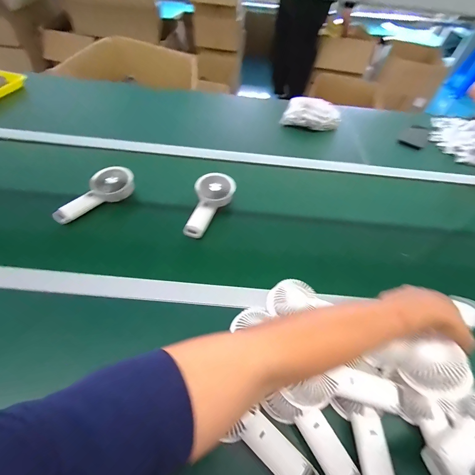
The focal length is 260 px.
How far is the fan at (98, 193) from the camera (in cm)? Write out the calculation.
Endpoints: (52, 214), (133, 179)
True size ~ 21.2 cm
Size in pixels = sqrt((133 - 52)**2 + (214 - 179)**2) = 88 px
Distance = focal length * true size / size in pixels = 260 * 21.2 / 88 = 62.6 cm
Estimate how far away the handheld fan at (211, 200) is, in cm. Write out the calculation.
Endpoints: (221, 173), (194, 238)
True size ~ 16.7 cm
Size in pixels = sqrt((221 - 194)**2 + (238 - 173)**2) = 70 px
Distance = focal length * true size / size in pixels = 260 * 16.7 / 70 = 62.0 cm
